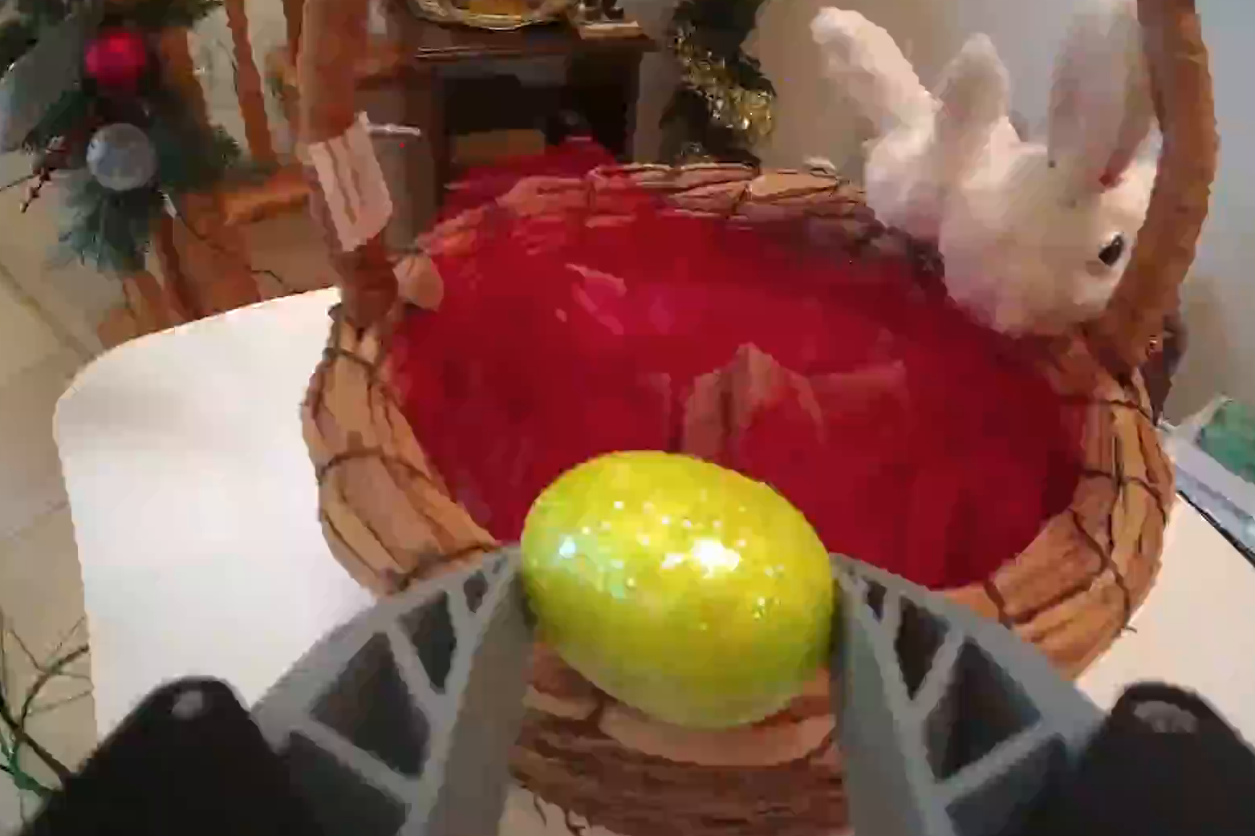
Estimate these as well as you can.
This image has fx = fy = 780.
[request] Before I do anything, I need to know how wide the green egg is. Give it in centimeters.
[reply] 4.3 cm
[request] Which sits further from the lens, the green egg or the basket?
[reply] the basket
